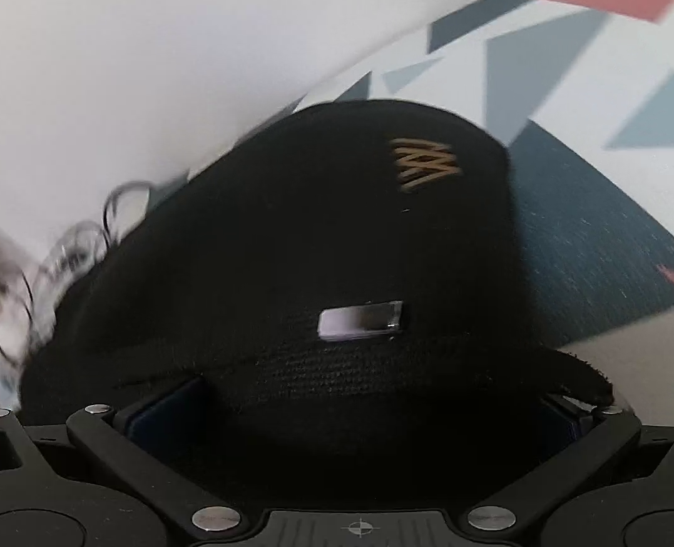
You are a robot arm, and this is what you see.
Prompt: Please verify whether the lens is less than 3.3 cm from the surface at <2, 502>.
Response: no

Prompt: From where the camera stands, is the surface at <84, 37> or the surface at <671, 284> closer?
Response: the surface at <671, 284>

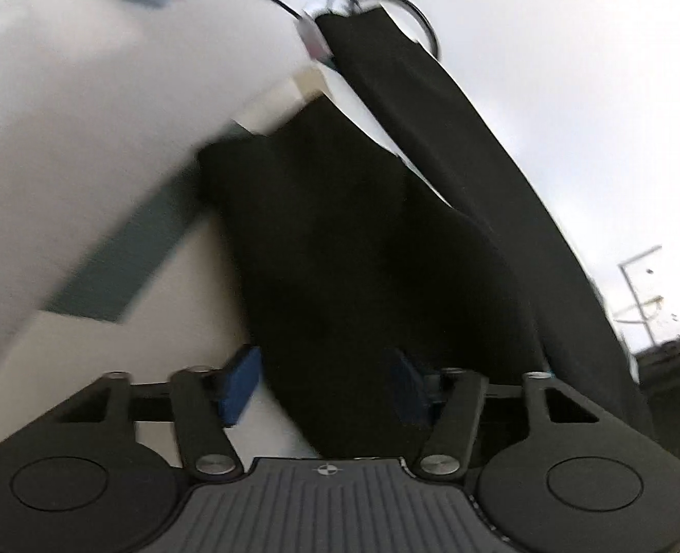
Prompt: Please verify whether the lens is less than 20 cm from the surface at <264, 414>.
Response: yes

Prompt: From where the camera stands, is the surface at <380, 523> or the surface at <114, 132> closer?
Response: the surface at <380, 523>

